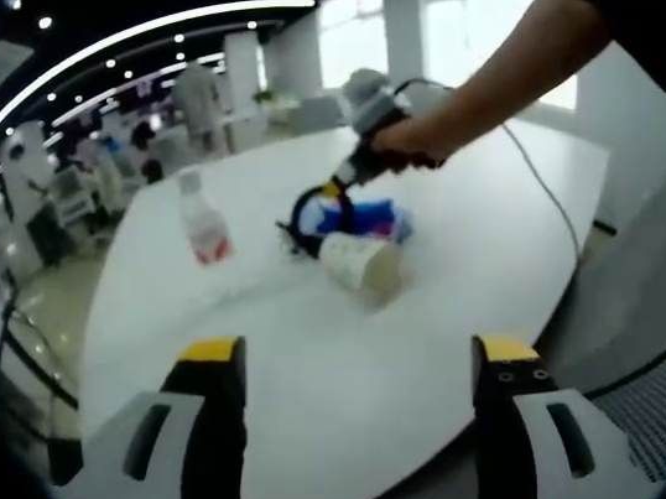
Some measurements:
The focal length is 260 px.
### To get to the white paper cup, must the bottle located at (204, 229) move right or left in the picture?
right

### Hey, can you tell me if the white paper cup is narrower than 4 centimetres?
No.

